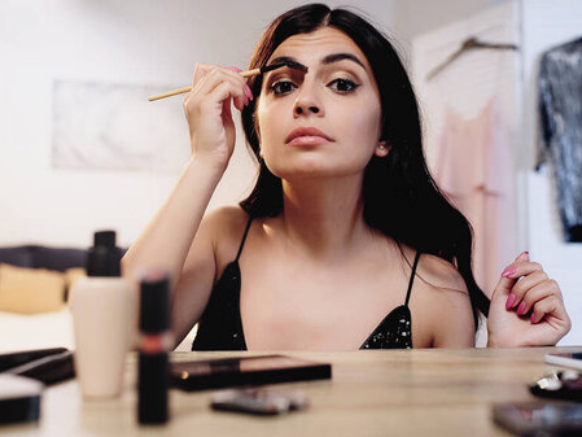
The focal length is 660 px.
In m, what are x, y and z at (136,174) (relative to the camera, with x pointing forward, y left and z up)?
(4.05, 0.95, 0.27)

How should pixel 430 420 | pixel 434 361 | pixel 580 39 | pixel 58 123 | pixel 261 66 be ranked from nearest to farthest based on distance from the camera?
pixel 430 420
pixel 434 361
pixel 261 66
pixel 580 39
pixel 58 123

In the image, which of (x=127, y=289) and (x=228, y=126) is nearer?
(x=127, y=289)

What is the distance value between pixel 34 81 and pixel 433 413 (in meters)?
3.92

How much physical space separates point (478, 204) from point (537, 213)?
27cm

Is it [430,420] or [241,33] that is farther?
[241,33]

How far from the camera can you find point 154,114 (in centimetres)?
409

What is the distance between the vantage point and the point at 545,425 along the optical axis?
432 millimetres

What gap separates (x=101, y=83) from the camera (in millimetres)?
4020

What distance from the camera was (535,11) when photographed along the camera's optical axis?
301 centimetres

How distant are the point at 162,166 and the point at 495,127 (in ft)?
6.61

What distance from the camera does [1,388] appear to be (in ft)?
1.58

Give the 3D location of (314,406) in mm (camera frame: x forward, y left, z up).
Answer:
(542, -19, -155)

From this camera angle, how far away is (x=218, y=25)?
4175 millimetres

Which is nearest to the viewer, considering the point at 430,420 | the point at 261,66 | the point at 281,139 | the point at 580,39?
the point at 430,420

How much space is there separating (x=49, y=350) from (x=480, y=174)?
2.66 m

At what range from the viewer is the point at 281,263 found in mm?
1255

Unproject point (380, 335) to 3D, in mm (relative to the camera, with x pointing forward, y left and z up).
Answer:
(1142, -155, -202)

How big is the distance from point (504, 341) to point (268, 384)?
1.78ft

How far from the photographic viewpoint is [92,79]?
4.01 metres

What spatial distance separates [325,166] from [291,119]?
10 cm

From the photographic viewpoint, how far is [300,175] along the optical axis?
1.09 metres

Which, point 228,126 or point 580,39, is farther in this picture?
point 580,39
